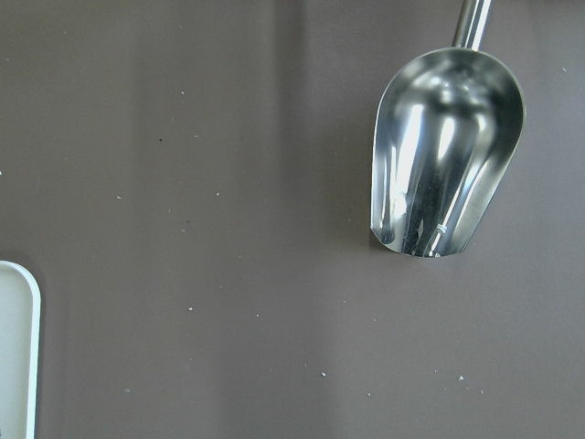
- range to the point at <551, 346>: 30.9 cm
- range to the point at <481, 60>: 28.1 cm
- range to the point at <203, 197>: 34.7 cm
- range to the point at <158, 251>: 34.9 cm
